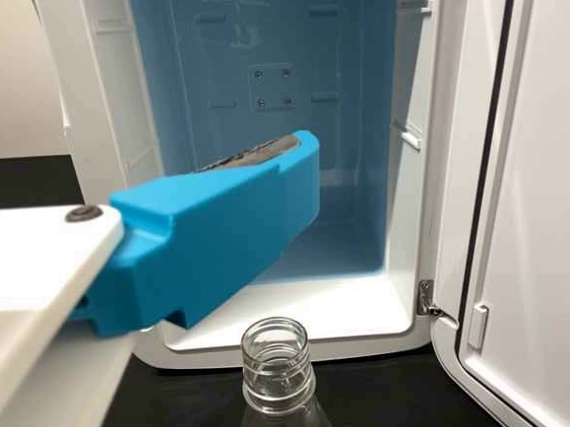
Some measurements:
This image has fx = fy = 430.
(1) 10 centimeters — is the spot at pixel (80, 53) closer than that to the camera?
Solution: no
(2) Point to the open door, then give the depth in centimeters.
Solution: (561, 229), 22.1 centimeters
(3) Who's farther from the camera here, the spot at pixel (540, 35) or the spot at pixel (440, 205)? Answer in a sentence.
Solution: I think the spot at pixel (440, 205).
